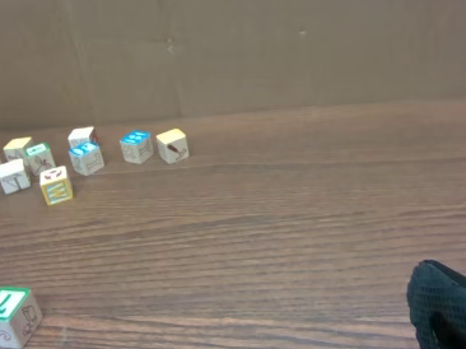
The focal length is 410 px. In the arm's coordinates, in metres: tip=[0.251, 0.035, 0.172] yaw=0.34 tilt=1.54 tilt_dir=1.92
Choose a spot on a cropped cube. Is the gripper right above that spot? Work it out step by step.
Cropped cube: pixel (136, 144)
Going straight down, the gripper lands: below the image
Gap right in the image ≈ -0.124 m
Gap up in the image ≈ 0.396 m
Image right, in the arm's axes = (cos(yaw), sin(yaw)) = (cos(0.34), sin(0.34)) = (0.943, 0.333)
Image up, in the arm's axes = (-sin(yaw), cos(yaw)) = (-0.333, 0.943)
Move = gap right × image right + gap up × image up = -0.124 × (0.943, 0.333) + 0.396 × (-0.333, 0.943) = (-0.249, 0.332) m
Target = tip + move = (0.251, 0.035) + (-0.249, 0.332) = (0.002, 0.367) m
Distance to move = √((-0.249)² + 0.332²) = 0.415 m
Lined up (within 0.02 m)? 0.415 ≥ 0.02, so no
